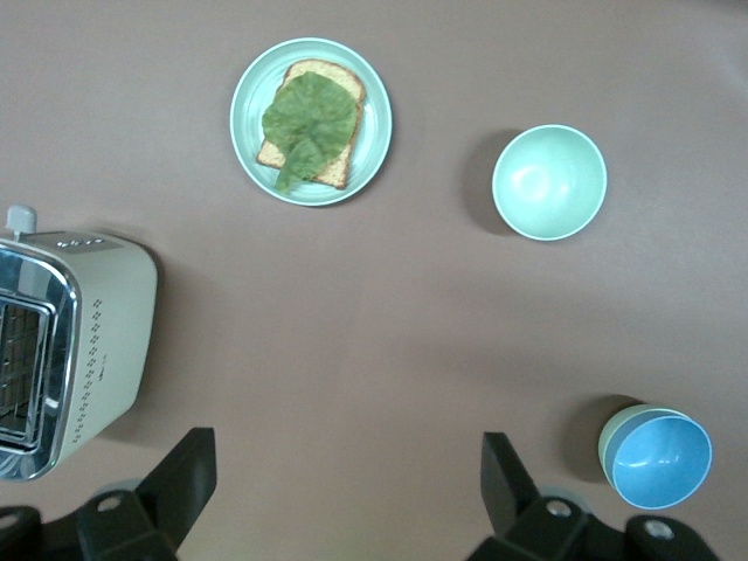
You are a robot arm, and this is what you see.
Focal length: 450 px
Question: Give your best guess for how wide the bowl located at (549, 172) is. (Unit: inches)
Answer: Around 5.3 in across.

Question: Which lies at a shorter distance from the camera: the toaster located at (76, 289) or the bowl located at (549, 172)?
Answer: Should be the toaster.

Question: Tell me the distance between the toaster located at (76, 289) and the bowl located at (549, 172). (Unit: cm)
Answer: About 55.4 cm.

